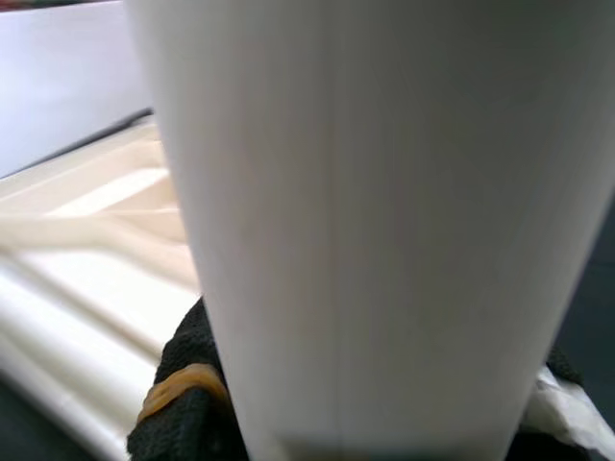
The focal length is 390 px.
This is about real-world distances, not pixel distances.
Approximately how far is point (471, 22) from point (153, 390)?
6.6cm

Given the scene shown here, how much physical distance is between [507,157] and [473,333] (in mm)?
25

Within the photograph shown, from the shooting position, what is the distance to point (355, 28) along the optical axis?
4.0cm

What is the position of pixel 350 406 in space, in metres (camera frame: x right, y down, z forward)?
(0.007, 0.029, 0.062)

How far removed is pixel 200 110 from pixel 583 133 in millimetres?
46

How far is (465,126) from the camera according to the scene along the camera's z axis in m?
0.043

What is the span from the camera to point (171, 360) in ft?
0.211

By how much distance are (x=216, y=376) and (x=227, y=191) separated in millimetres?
32

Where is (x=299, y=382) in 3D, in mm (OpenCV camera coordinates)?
(-1, 25, 61)

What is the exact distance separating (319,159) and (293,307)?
2.2 centimetres

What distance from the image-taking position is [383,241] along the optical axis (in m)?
0.048

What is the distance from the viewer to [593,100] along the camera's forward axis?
0.044m

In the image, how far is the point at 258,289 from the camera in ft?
0.182

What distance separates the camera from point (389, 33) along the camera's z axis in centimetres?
4.0

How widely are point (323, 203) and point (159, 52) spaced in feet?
0.089

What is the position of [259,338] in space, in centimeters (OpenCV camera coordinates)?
(-0.7, 1.7, 5.9)

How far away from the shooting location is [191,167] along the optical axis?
0.052 metres

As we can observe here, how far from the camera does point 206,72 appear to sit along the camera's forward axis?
45 mm
